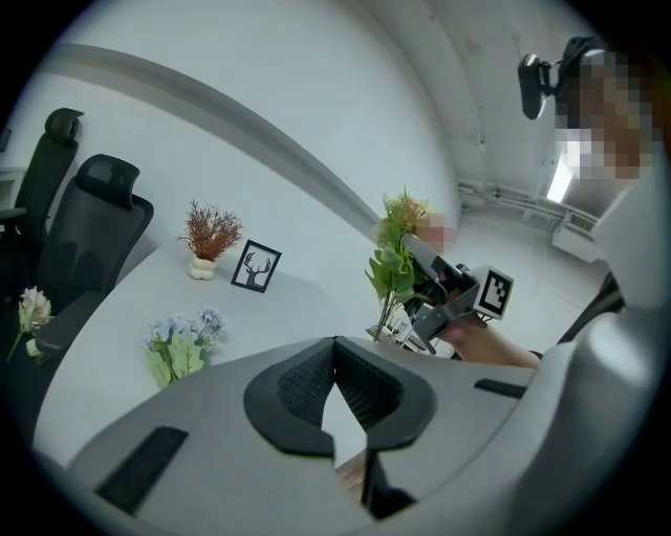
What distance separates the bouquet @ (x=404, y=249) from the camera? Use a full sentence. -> In camera coordinates, the bouquet @ (x=404, y=249) has a depth of 21 cm.
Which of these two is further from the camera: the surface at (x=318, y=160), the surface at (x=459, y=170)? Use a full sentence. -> Out of the surface at (x=318, y=160) and the surface at (x=459, y=170), the one further from the camera is the surface at (x=459, y=170).
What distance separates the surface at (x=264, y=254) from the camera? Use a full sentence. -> From the lens, the surface at (x=264, y=254) is about 62 cm away.
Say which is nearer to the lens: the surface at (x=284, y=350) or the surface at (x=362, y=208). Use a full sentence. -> Looking at the surface at (x=284, y=350) and the surface at (x=362, y=208), what sits nearer the lens is the surface at (x=284, y=350).
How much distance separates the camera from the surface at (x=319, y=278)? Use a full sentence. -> The range from the camera to the surface at (x=319, y=278) is 126 cm.
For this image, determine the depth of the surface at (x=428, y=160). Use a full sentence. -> Measured from the camera, the surface at (x=428, y=160) is 135 cm away.
